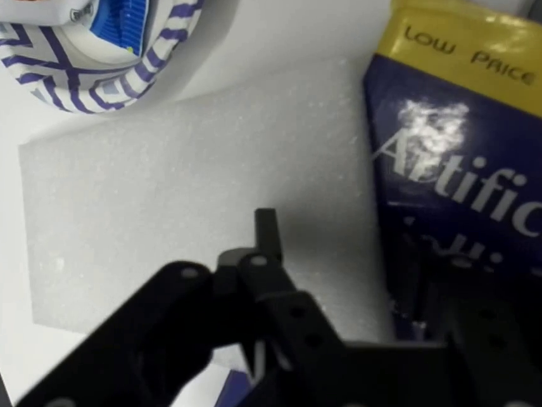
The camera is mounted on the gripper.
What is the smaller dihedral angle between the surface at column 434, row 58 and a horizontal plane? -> 1°.
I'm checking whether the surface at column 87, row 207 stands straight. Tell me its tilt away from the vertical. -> 77°.
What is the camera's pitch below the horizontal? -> 64°.
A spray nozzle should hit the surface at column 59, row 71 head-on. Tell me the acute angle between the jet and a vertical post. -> 66°.
